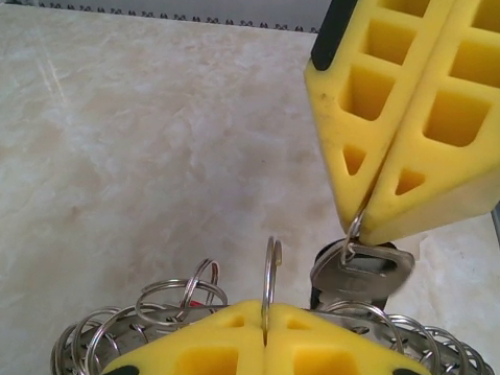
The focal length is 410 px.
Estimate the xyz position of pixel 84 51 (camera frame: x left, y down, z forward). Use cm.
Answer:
(22.6, -18.6, 56.0)

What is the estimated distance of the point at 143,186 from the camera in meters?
0.383

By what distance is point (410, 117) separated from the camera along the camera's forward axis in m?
0.083

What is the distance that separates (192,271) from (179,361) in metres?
0.253

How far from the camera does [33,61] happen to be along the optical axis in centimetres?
54.5

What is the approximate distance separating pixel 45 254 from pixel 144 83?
0.252 meters

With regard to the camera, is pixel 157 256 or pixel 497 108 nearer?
pixel 497 108

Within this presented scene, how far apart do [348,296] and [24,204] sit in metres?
0.336

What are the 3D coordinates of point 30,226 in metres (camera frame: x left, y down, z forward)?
(0.186, 0.033, 0.353)

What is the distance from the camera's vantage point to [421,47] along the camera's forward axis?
0.274 ft

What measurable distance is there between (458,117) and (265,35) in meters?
0.546

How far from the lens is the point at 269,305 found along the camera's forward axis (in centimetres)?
8.8

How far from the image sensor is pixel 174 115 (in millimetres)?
459

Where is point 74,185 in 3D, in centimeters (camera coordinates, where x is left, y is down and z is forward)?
(16.3, -0.2, 38.6)

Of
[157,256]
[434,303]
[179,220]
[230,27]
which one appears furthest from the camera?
[230,27]

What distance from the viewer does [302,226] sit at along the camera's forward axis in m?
0.349

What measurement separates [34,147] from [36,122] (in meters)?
0.044

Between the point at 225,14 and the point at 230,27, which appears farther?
the point at 225,14

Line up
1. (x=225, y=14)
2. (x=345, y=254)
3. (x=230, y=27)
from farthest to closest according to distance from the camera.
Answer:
(x=225, y=14), (x=230, y=27), (x=345, y=254)

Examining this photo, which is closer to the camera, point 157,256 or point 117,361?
point 117,361

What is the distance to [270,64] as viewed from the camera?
1.744ft

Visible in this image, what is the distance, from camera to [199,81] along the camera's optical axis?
0.505m
